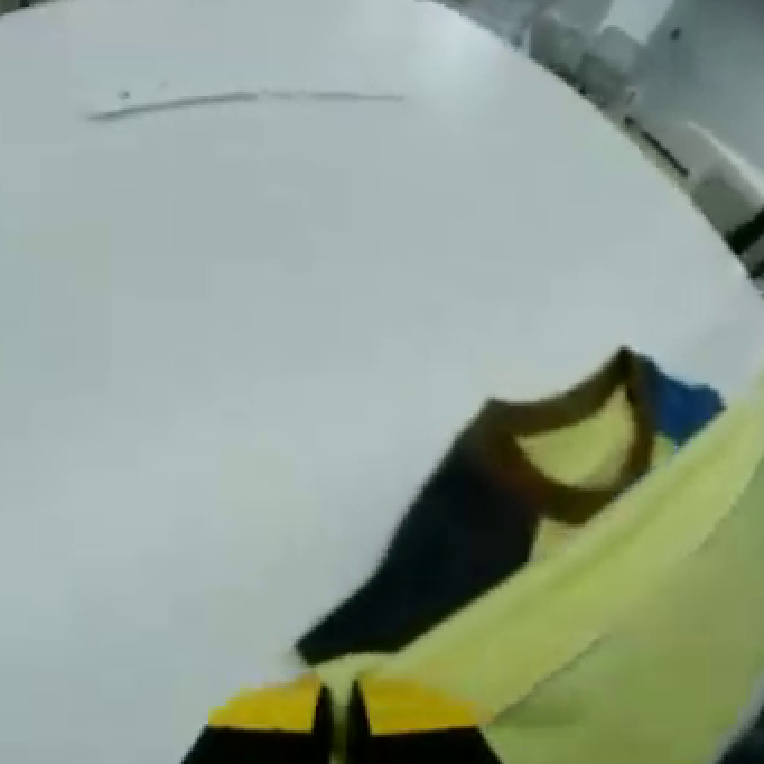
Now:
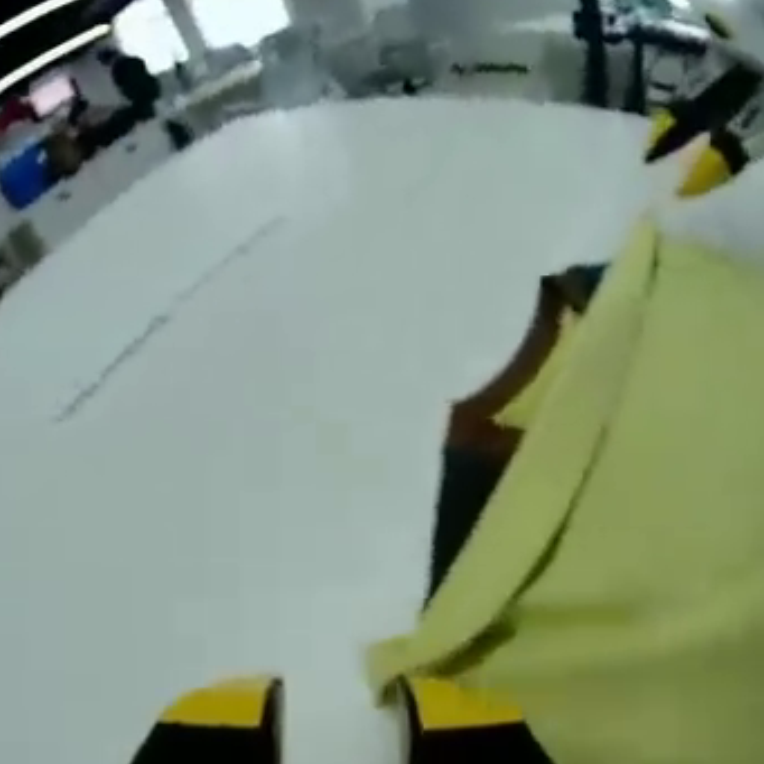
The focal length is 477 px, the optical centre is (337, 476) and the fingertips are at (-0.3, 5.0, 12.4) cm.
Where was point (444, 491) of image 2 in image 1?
[432, 482]
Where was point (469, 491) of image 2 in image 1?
[459, 504]
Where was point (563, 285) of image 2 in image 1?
[632, 366]
